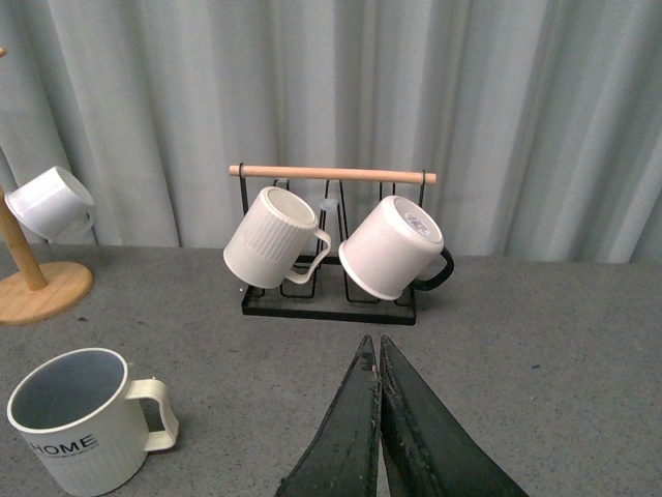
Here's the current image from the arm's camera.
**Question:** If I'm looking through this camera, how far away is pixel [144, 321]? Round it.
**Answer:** Somewhere near 0.53 m.

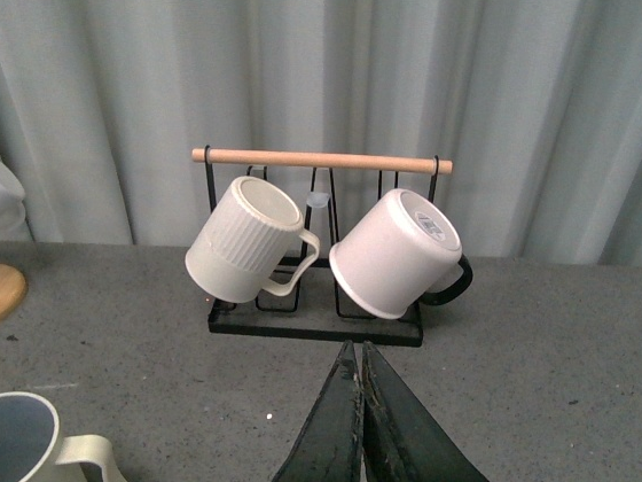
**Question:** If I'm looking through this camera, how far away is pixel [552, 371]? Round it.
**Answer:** Somewhere near 0.45 m.

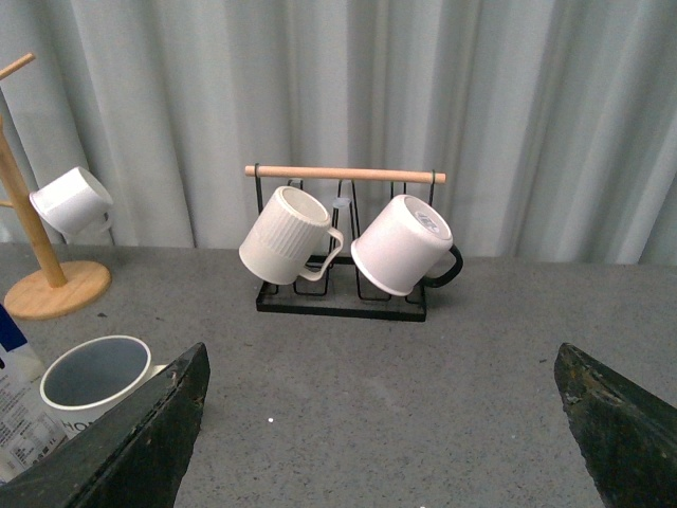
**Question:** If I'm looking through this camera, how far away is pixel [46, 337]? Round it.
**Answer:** Somewhere near 0.53 m.

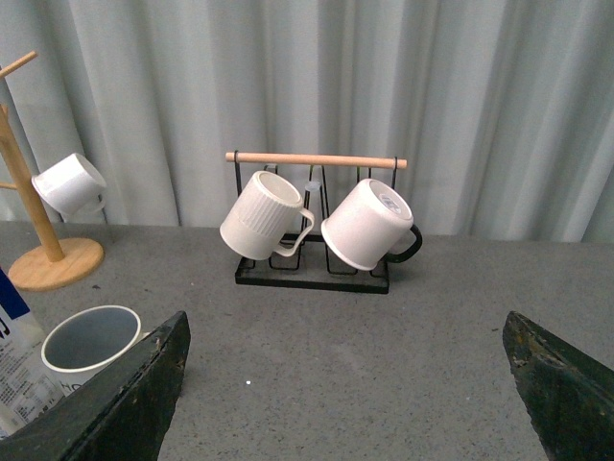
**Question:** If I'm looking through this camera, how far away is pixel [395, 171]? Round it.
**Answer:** Somewhere near 0.52 m.

